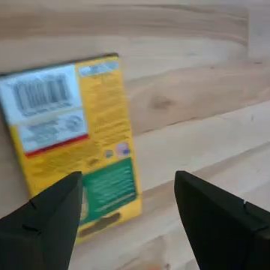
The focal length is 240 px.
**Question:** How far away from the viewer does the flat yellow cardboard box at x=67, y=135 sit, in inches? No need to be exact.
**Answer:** about 5 inches

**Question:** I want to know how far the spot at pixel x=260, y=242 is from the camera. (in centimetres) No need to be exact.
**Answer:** about 6 centimetres

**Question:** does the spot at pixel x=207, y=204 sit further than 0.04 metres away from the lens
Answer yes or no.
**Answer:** yes

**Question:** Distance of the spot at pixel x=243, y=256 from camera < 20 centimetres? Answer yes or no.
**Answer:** yes

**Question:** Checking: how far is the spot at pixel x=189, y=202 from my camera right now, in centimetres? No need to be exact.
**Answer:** about 9 centimetres

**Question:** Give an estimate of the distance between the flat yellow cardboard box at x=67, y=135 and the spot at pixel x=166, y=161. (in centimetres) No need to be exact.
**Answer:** about 9 centimetres

